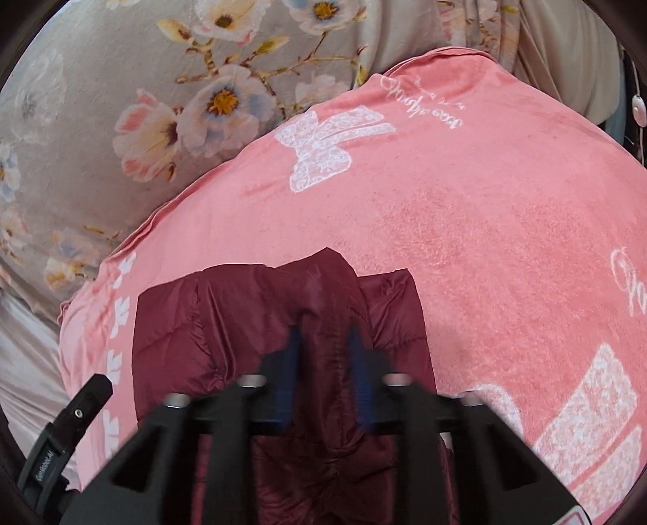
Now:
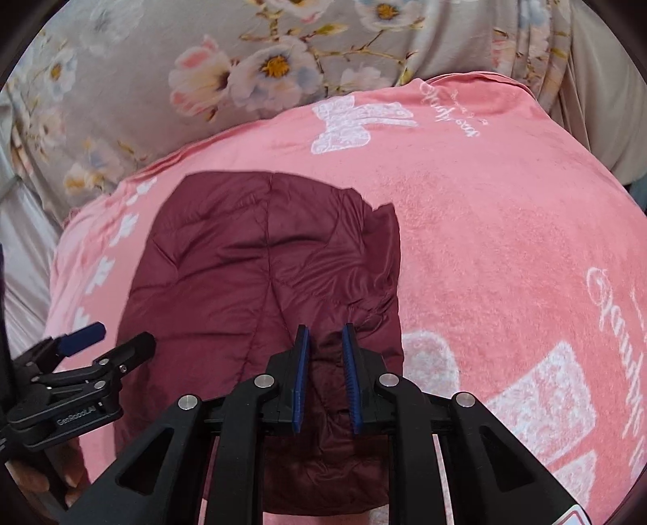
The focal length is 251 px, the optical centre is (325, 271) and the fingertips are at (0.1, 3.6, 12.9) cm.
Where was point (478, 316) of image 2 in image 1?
[528, 351]
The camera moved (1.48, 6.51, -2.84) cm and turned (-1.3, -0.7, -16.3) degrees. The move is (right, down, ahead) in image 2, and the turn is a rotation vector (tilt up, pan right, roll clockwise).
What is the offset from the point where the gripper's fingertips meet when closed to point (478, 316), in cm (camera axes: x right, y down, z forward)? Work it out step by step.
Match in image 1: (528, 351)
Lens distortion: too large to triangulate
Depth by eye ~ 16.8 cm
Right of the camera ~ 12.0 cm
Down from the camera ~ 3.5 cm
From the fingertips = (right, down, depth) - fingertips = (12.0, 3.5, 16.8) - (0.1, 3.6, 12.9) = (11.9, -0.1, 3.9) cm
Is that point where the fingertips would close? no
